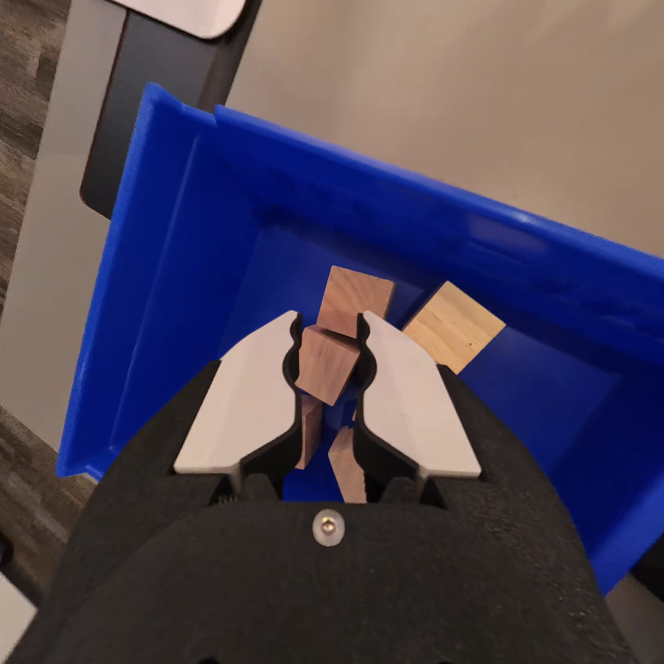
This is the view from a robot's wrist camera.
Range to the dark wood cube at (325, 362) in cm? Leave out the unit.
17.6
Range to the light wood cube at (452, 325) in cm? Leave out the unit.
15.4
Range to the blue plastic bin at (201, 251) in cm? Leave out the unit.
17.7
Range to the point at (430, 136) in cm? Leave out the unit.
18.3
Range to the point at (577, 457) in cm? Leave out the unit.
17.5
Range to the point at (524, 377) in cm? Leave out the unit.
18.2
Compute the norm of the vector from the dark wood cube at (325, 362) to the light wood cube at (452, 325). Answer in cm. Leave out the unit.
7.8
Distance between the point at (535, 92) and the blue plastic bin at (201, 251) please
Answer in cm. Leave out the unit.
22.4
